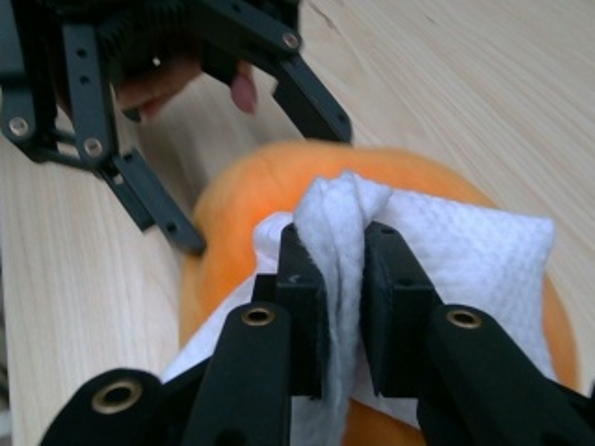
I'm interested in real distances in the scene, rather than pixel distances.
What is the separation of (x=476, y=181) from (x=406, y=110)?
7.1 centimetres

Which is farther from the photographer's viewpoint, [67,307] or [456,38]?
[456,38]

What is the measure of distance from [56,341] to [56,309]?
0.055ft

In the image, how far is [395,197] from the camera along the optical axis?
0.112m

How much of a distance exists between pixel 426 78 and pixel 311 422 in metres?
0.279

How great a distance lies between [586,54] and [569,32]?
0.031 metres

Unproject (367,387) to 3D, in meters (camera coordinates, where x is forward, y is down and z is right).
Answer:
(0.084, 0.034, 0.014)

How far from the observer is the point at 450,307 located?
69 millimetres

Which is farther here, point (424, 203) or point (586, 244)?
point (586, 244)

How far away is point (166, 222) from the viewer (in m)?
0.127

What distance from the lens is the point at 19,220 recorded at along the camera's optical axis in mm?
227

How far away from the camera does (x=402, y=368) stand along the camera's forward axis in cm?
7.3

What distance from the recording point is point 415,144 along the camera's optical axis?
260mm

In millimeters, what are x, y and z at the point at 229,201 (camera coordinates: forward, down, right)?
(109, -6, -18)

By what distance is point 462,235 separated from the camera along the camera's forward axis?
10.3cm

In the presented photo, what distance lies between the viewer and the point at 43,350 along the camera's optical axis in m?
0.186

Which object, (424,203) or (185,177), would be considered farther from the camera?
(185,177)

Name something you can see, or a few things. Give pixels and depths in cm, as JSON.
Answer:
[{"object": "white wipe", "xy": [452, 242], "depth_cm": 10.2}]
